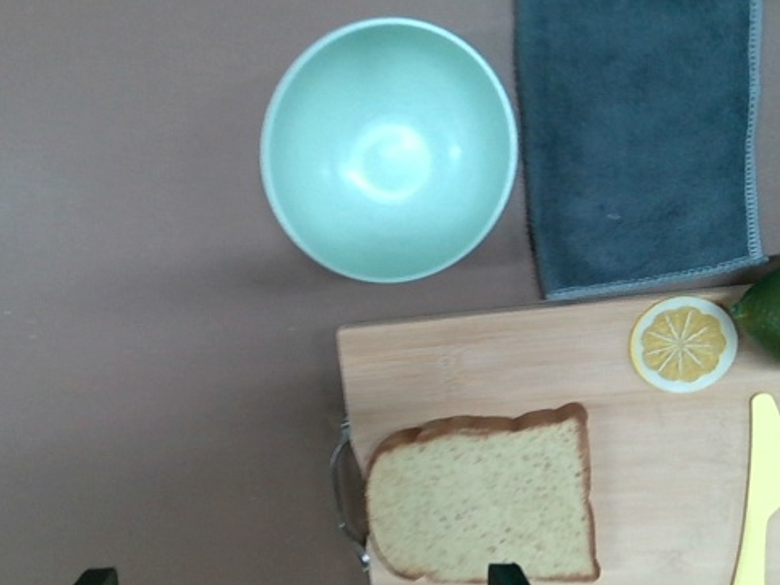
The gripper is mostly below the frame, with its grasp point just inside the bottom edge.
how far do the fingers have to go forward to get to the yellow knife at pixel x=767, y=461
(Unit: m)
That'd be 0.206 m.
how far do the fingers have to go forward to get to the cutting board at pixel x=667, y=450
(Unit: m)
That'd be 0.217 m.
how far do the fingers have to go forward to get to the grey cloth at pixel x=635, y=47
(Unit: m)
That'd be 0.197 m.
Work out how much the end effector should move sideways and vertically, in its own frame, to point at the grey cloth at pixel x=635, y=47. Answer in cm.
The in-plane displacement from the gripper axis to the grey cloth at pixel x=635, y=47 amounts to 17.0 cm to the right and 20.2 cm up.
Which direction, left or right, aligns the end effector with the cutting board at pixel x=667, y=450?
Should be right.
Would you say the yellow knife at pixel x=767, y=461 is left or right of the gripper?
Pretty sure it's right.
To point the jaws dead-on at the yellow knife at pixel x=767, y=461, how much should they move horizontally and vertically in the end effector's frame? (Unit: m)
The alignment correction needed for the yellow knife at pixel x=767, y=461 in the gripper frame is 0.268 m to the right and 0.034 m down.
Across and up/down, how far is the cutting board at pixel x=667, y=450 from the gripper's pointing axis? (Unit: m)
Shift 0.212 m to the right and 0.030 m down.
